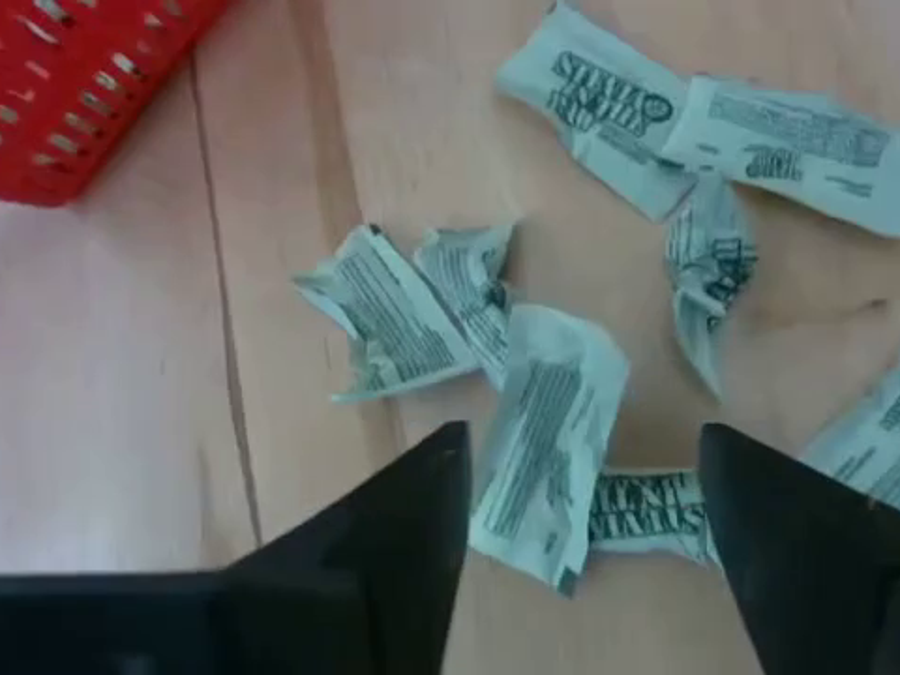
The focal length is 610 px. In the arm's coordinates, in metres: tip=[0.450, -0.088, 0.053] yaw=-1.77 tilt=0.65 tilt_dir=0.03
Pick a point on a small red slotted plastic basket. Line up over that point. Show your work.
Small red slotted plastic basket: at (49, 68)
Going straight down, the gripper lands at: (597, 460)
Offset right in the image ≈ -0.134 m
Offset up in the image ≈ 0.098 m
Image right, in the arm's axes = (cos(yaw), sin(yaw)) = (cos(-1.77), sin(-1.77)) = (-0.198, -0.980)
Image up, in the arm's axes = (-sin(yaw), cos(yaw)) = (0.980, -0.198)
Move = offset right × image right + offset up × image up = -0.134 × (-0.198, -0.980) + 0.098 × (0.980, -0.198) = (0.123, 0.112) m
Goal = tip + move = (0.450, -0.088) + (0.123, 0.112) = (0.573, 0.024) m
Length of the move = √(0.123² + 0.112²) = 0.166 m
Already lined up (within 0.02 m)? 0.166 ≥ 0.02, so no
